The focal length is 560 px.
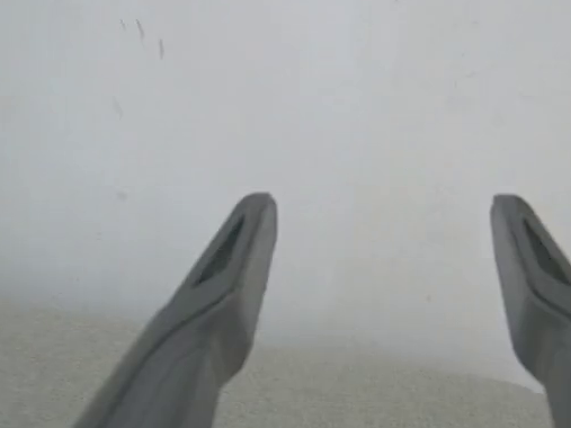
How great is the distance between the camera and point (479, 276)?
1.960 ft

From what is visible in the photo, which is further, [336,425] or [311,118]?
[311,118]

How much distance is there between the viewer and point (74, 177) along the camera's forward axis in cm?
59.4

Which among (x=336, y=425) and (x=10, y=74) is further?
(x=10, y=74)

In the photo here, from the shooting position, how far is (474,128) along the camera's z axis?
537 millimetres

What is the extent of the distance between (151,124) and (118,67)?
60mm

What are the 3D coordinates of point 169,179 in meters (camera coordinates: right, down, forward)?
(-0.113, -0.036, 0.587)

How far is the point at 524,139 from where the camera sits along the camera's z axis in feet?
1.753

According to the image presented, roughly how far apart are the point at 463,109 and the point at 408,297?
0.219m

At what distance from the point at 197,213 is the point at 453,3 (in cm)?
32.9

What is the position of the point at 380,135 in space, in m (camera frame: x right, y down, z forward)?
(0.095, -0.079, 0.550)

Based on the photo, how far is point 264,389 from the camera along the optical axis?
0.447 m

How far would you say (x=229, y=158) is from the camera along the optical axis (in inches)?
22.57

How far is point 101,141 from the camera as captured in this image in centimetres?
57.8

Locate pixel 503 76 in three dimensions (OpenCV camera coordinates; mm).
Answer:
(213, -136, 513)

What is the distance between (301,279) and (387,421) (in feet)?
0.699

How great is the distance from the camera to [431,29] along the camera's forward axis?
1.661 feet

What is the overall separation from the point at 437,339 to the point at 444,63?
12.41 inches

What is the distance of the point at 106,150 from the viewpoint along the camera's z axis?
58.1 centimetres

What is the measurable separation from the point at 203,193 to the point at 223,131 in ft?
0.226
